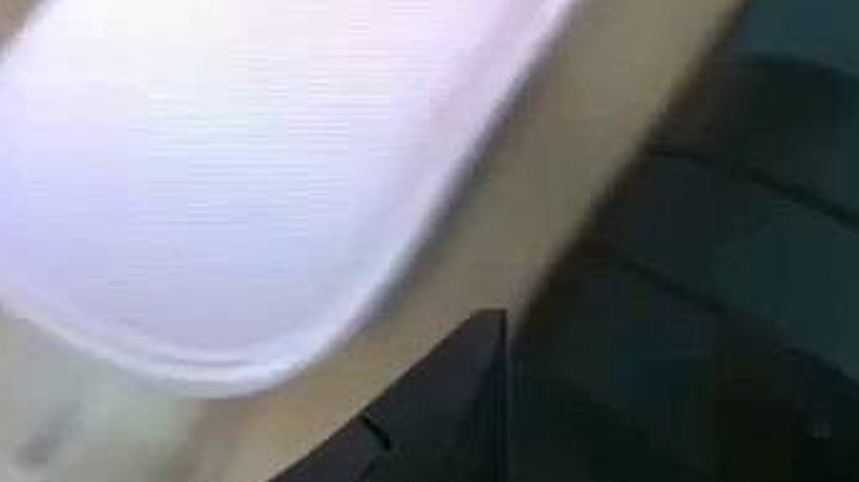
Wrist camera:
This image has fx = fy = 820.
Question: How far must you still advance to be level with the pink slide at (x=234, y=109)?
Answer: 4.8 cm from the fingertips.

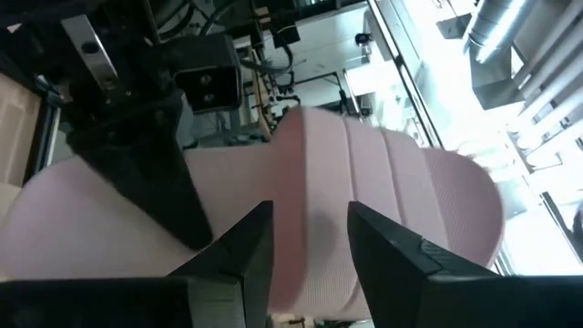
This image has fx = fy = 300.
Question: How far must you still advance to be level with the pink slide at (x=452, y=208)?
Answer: 2.5 cm from the fingertips.

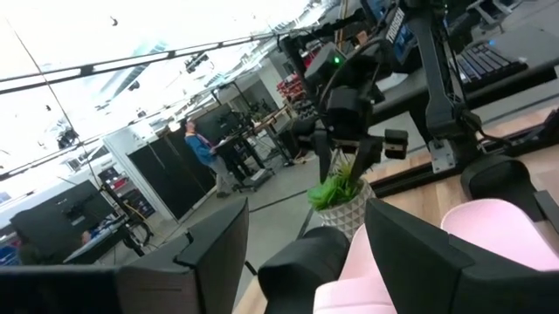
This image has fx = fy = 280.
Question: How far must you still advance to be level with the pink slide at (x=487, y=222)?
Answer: 13.5 cm from the fingertips.

